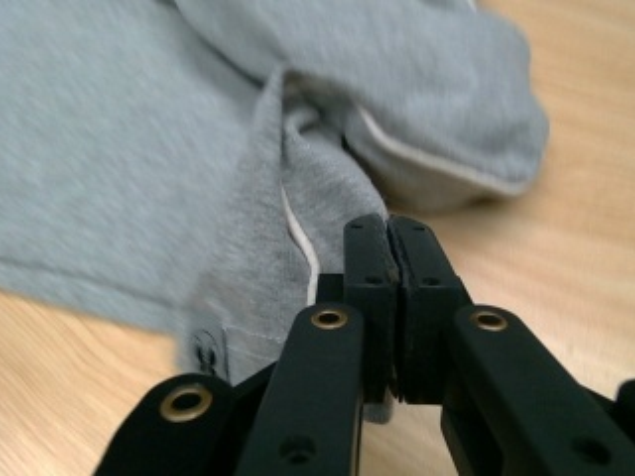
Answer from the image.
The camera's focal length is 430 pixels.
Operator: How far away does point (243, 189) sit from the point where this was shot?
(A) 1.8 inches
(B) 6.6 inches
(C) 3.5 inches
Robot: B
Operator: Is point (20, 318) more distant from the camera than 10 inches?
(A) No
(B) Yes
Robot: A
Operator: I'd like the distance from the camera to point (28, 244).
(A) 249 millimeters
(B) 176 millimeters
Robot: B
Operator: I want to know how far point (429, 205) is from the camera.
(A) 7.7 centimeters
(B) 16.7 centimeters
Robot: B
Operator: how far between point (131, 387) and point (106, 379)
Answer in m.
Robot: 0.010 meters
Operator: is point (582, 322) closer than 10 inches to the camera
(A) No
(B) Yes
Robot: B
